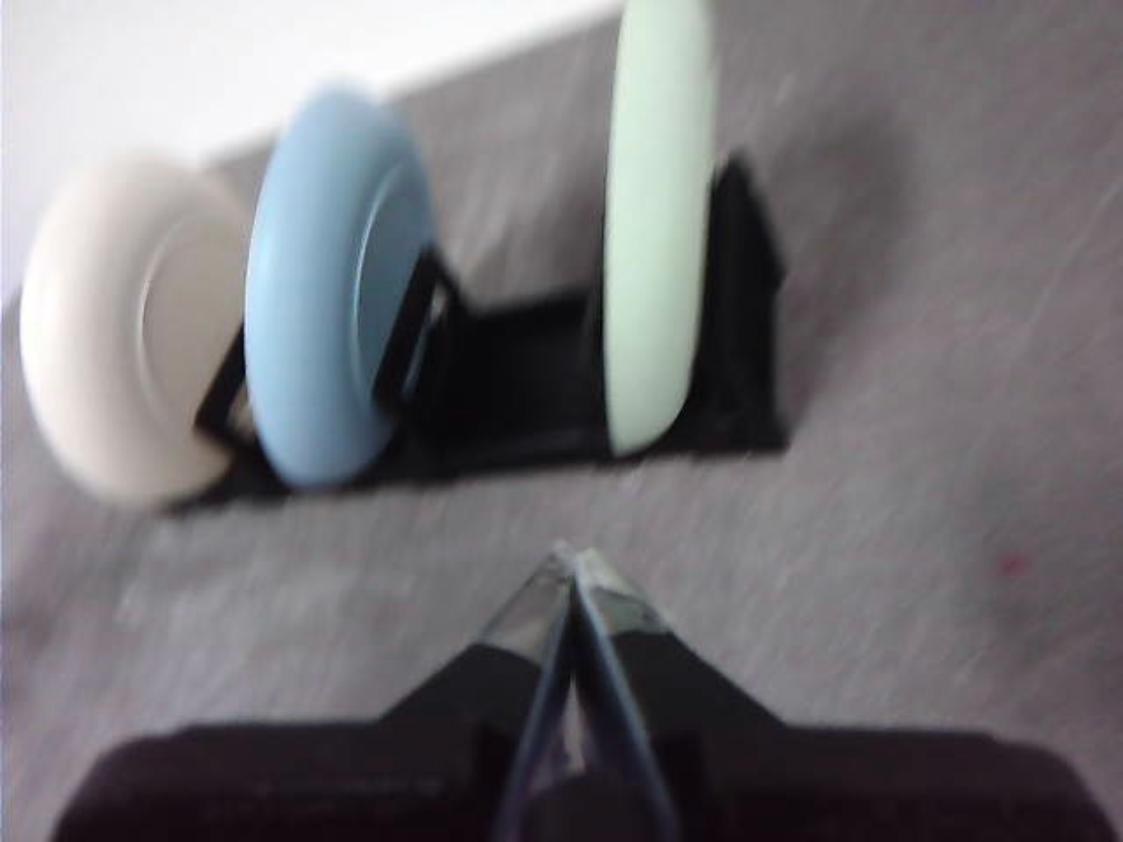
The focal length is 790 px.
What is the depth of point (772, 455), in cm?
35.4
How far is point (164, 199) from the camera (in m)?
0.426
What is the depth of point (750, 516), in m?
0.341
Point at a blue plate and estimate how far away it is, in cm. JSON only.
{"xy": [344, 218], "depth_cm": 31.6}
